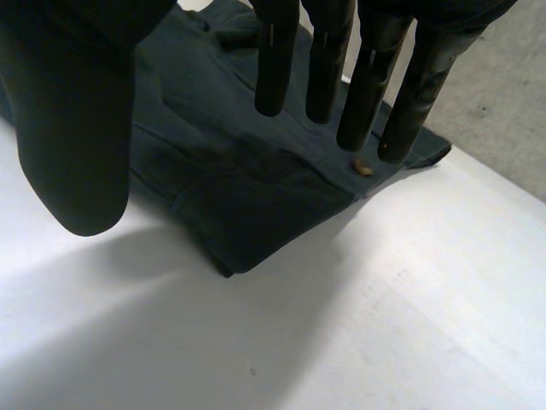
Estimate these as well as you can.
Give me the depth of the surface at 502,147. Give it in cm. Approx. 59 cm.
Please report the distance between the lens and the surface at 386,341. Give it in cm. Approx. 15 cm.
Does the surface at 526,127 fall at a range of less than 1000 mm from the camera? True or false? True.
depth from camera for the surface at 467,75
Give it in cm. Approx. 59 cm.
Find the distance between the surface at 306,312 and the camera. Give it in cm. Approx. 15 cm.
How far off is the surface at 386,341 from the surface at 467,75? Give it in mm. Approx. 608 mm.
